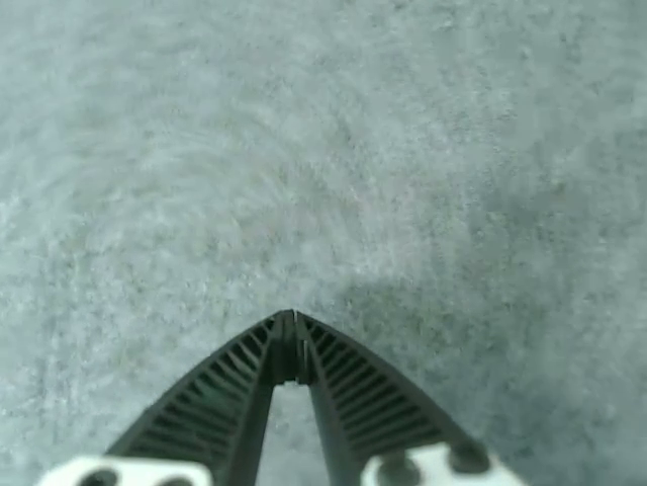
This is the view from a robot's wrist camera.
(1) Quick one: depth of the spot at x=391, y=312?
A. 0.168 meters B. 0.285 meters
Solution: A
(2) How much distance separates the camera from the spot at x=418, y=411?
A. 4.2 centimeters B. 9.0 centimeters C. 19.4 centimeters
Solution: B
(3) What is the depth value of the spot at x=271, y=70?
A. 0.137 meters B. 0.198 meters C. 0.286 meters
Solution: B
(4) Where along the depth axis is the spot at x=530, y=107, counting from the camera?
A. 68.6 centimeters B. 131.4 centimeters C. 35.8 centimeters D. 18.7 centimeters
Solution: D
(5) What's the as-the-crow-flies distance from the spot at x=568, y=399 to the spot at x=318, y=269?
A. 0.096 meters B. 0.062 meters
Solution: A
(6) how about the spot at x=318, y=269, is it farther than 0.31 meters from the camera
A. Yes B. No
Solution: B
